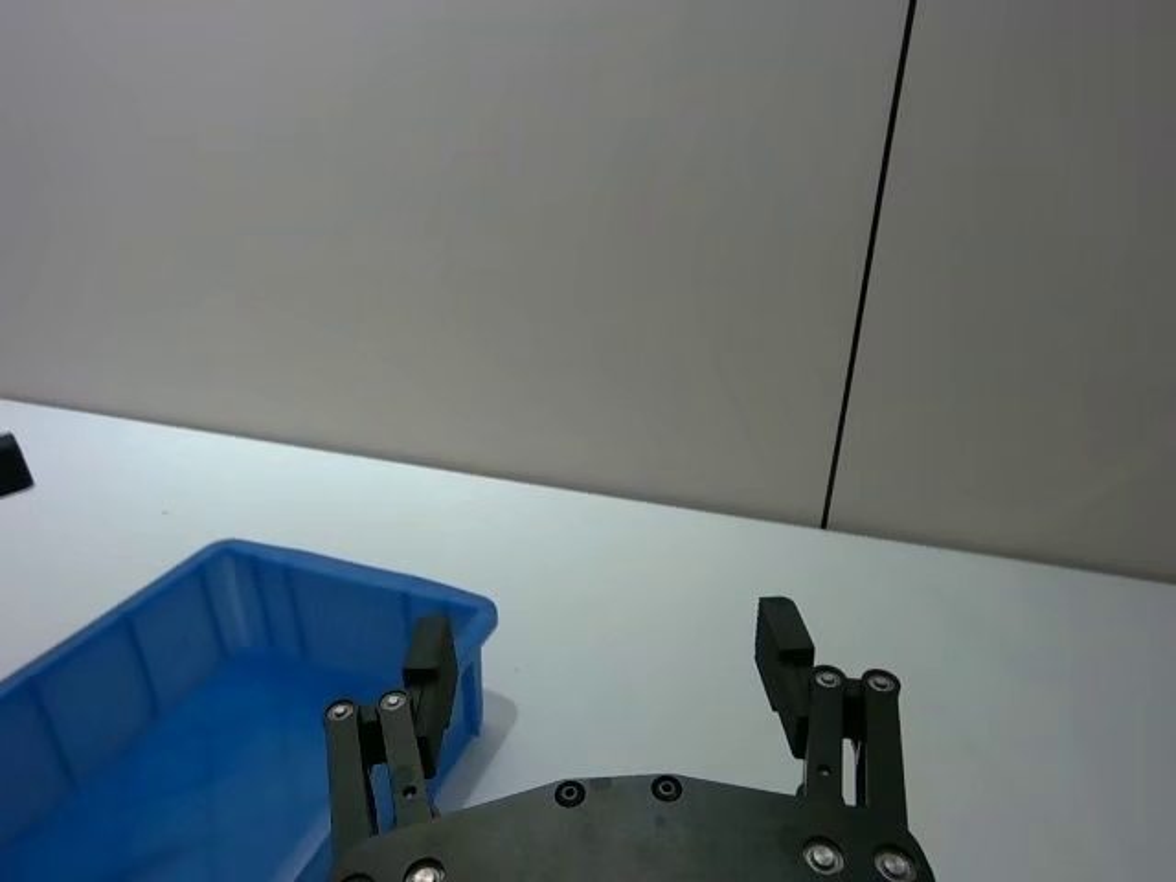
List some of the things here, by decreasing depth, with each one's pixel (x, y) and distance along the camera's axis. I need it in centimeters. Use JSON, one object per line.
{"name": "blue plastic bin", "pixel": [179, 734], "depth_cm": 36.8}
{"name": "black object", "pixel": [846, 822], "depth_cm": 8.5}

